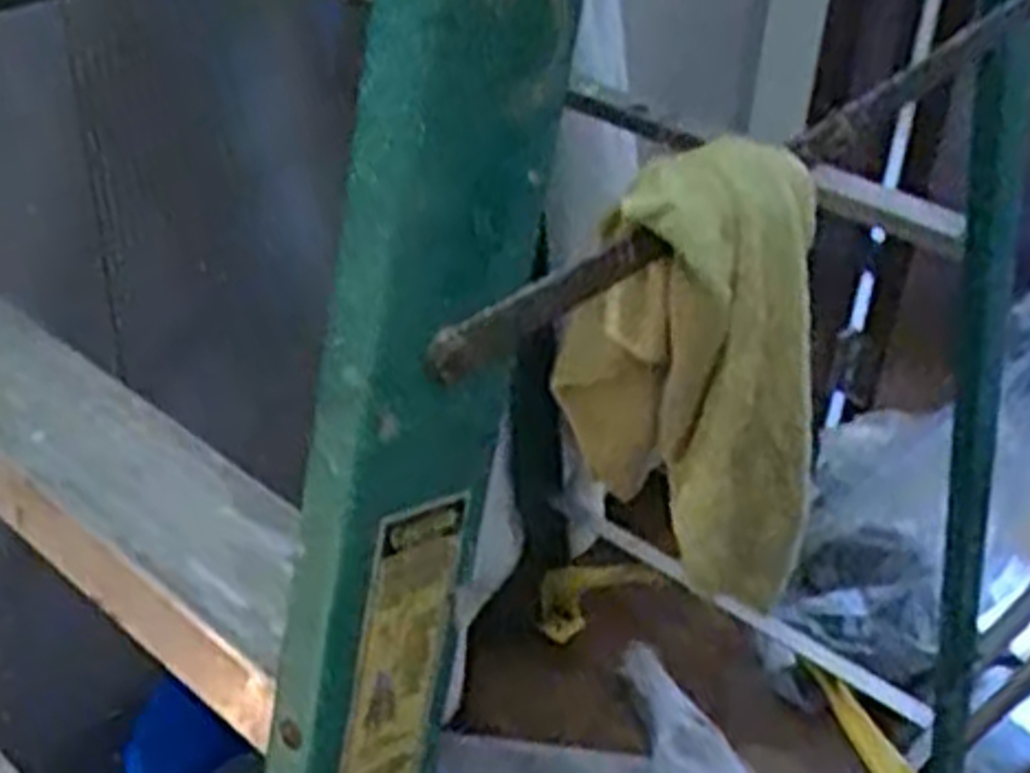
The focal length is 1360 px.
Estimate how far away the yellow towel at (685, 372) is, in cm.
62.3
